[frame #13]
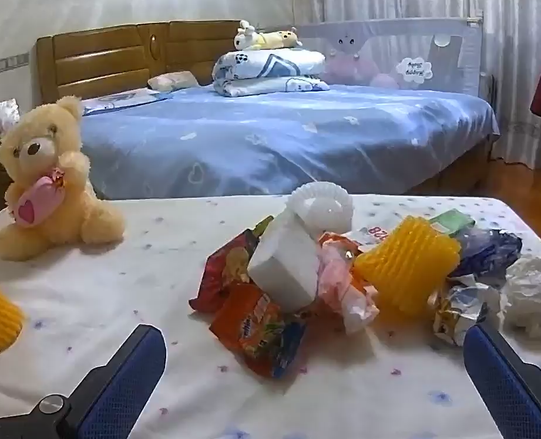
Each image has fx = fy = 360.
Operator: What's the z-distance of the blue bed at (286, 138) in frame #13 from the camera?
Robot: 28.7 inches.
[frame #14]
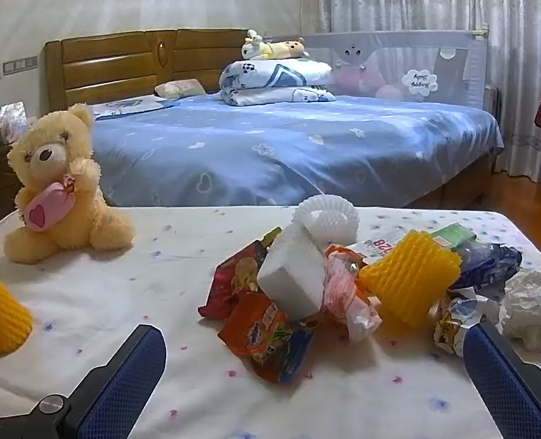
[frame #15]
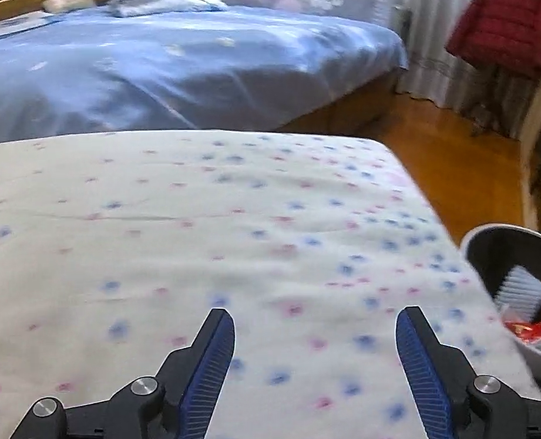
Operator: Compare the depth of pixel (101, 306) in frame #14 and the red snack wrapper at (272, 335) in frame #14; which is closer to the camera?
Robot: The red snack wrapper at (272, 335) in frame #14.
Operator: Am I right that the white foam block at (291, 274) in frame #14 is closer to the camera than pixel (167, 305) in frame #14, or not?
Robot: Yep.
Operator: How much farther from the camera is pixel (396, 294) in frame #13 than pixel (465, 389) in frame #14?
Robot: 2.0 inches.
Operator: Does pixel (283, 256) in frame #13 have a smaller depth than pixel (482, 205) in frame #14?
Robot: Yep.
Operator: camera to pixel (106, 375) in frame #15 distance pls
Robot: 7.3 inches.
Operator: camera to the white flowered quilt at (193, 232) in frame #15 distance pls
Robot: 11.4 inches.
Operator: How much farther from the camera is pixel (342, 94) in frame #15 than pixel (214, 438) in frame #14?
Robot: 38.6 inches.
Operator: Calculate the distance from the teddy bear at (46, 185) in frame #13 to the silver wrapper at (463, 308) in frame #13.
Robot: 18.4 inches.
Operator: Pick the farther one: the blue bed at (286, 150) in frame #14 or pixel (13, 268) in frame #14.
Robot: The blue bed at (286, 150) in frame #14.
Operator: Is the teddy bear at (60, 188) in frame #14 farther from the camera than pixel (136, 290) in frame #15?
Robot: Yep.
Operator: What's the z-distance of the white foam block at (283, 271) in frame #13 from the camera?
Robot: 10.7 inches.
